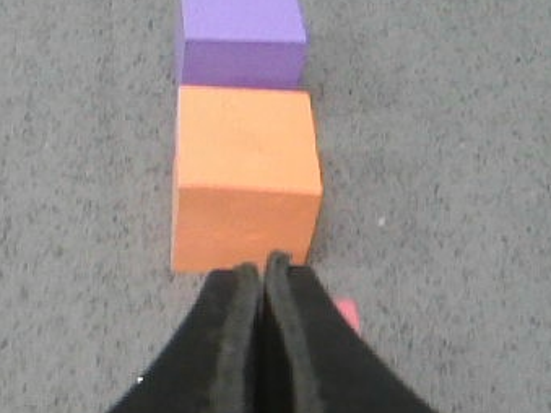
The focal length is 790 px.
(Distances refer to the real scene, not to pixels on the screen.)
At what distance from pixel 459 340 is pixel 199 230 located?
0.13 meters

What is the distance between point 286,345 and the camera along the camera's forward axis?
96mm

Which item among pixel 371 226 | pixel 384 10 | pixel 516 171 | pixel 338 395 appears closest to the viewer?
pixel 338 395

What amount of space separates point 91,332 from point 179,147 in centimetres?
8.7

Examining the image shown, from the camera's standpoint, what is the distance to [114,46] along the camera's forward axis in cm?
45.6

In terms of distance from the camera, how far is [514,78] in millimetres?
486

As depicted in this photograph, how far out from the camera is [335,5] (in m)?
0.51

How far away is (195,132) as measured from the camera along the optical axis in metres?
0.34

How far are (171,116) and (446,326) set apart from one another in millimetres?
177

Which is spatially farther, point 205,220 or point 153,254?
point 153,254

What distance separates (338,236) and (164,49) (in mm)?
159

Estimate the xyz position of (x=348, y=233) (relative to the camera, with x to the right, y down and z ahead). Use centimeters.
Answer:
(3.6, 1.3, 39.4)

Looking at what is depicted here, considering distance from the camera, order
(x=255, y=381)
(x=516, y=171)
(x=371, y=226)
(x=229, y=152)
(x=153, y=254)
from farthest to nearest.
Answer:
(x=516, y=171), (x=371, y=226), (x=153, y=254), (x=229, y=152), (x=255, y=381)

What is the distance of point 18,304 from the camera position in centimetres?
34.5

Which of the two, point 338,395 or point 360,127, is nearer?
point 338,395

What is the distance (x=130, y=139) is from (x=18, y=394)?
0.472 feet

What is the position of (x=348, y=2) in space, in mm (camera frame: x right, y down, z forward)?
(48, -133, 513)

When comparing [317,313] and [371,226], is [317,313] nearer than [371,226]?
Yes

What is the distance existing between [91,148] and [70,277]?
7.8 cm

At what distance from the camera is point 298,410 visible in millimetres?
83

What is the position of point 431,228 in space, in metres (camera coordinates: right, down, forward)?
(0.078, 0.011, 0.403)

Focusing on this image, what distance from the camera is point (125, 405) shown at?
0.08 m

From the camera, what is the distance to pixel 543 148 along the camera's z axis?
0.45 meters
